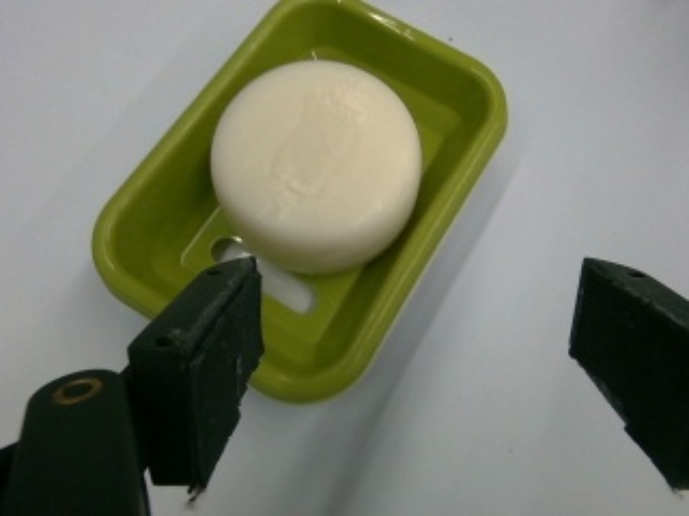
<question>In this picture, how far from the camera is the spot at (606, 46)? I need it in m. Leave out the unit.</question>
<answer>0.207</answer>
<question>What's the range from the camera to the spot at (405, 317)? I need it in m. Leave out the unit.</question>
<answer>0.171</answer>
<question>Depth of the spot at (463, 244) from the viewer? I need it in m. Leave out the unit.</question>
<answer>0.179</answer>
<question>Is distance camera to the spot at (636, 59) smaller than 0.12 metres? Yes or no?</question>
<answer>No</answer>
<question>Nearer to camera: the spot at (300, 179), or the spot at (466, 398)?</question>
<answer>spot at (300, 179)</answer>
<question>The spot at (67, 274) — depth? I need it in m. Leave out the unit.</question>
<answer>0.180</answer>
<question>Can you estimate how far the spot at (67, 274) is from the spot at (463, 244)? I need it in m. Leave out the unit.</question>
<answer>0.149</answer>
